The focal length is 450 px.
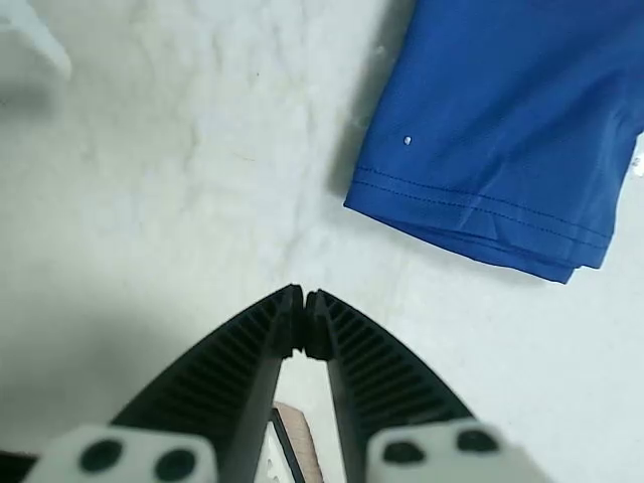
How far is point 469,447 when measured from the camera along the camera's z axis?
0.074 metres

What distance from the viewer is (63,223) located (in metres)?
0.225

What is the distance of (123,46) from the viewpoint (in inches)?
8.44

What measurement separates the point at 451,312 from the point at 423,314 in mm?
16

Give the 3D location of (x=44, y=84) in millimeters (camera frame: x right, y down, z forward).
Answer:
(-136, -74, 213)

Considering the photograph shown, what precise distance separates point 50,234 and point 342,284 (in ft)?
0.487

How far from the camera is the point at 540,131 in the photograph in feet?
0.706

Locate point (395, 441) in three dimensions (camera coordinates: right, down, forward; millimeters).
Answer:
(10, 34, 76)

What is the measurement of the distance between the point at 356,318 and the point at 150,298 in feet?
0.507

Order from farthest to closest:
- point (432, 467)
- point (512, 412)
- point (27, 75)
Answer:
point (512, 412) > point (27, 75) > point (432, 467)

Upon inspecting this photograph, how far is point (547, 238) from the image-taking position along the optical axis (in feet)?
0.729

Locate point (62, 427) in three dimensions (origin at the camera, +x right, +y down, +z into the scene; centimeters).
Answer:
(-14.4, 9.9, 24.2)

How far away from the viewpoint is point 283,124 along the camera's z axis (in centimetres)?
22.8

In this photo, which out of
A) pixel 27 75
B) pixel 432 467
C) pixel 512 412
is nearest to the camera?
pixel 432 467

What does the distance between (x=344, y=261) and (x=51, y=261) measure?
0.147m

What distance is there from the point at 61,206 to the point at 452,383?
22.9 cm

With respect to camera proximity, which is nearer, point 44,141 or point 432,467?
point 432,467

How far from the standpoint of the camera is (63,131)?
218 mm

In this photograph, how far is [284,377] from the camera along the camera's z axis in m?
0.251

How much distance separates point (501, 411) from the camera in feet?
0.886

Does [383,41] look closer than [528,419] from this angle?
Yes

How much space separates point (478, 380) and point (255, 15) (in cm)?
23.0

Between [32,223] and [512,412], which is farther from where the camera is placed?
[512,412]
